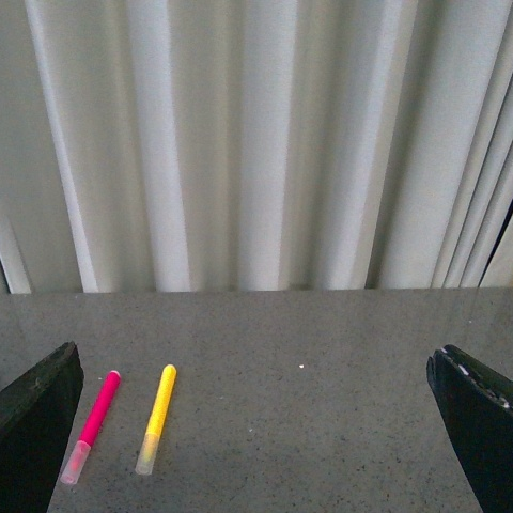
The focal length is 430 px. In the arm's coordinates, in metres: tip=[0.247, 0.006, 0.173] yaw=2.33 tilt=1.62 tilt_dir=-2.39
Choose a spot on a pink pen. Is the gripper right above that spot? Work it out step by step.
Pink pen: pixel (93, 424)
Spot straight below the gripper: below the picture
Offset right in the picture ≈ -0.137 m
Offset up in the picture ≈ 0.223 m
Picture right, in the arm's axes = (cos(yaw), sin(yaw)) = (cos(2.33), sin(2.33)) = (-0.688, 0.725)
Picture up, in the arm's axes = (-sin(yaw), cos(yaw)) = (-0.725, -0.688)
Move = offset right × picture right + offset up × picture up = -0.137 × (-0.688, 0.725) + 0.223 × (-0.725, -0.688) = (-0.067, -0.253) m
New position = tip + move = (0.247, 0.006) + (-0.067, -0.253) = (0.180, -0.247) m
Length of the move = √((-0.067)² + (-0.253)²) = 0.262 m
Lined up (within 0.02 m)? 0.262 ≥ 0.02, so no
